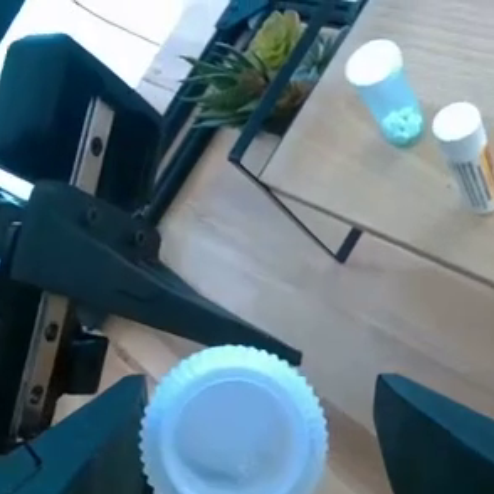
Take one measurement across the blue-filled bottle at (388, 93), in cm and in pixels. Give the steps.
Physical size ≈ 2.4 cm
Endpoints: (365, 102), (409, 86)
Size in pixels = √((409 − 365)² + (102 − 86)²) = 47 px
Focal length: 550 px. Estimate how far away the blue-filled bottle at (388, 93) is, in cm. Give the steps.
Distance = focal length × physical size / size in pixels = 550 × 2.4 / 47 = 28.1 cm
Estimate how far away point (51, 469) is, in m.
0.07
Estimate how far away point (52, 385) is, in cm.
16.7
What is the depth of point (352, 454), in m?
0.42
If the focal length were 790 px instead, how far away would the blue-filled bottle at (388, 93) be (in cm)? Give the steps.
Distance = focal length × physical size / size in pixels = 790 × 2.4 / 47 = 40.3 cm
